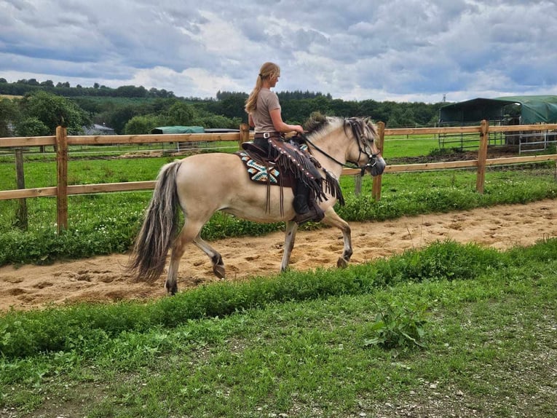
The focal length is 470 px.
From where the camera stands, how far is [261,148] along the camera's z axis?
5844 millimetres

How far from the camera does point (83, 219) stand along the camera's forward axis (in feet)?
26.4

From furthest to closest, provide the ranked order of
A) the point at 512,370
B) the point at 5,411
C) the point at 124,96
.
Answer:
the point at 124,96 → the point at 512,370 → the point at 5,411

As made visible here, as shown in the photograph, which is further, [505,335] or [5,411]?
[505,335]

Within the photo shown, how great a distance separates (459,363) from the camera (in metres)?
3.51

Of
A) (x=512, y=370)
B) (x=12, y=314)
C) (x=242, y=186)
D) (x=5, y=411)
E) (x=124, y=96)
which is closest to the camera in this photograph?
(x=5, y=411)

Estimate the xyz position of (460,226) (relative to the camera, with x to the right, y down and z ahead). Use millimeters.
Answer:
(3490, 342, 8927)

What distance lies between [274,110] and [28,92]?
2071 inches

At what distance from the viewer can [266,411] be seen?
9.64 ft

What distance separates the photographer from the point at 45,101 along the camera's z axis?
43.9 m

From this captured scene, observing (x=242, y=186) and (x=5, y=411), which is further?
(x=242, y=186)

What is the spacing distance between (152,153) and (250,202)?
25.8 metres

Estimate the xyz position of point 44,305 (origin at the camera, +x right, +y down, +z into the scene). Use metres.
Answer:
(-2.47, 1.02, 4.92)

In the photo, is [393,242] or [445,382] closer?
[445,382]

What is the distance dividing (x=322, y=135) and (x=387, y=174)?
9873 millimetres

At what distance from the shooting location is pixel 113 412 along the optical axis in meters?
2.92

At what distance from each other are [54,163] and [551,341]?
69.7ft

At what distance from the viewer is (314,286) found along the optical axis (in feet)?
16.8

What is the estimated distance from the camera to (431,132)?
11.2 metres

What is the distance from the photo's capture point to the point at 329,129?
6.62 metres

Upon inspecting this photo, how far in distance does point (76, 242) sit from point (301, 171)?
3.65m

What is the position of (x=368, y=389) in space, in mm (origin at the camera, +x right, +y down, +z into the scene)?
(620, 1237, 3197)

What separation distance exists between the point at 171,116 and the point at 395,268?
48.1m
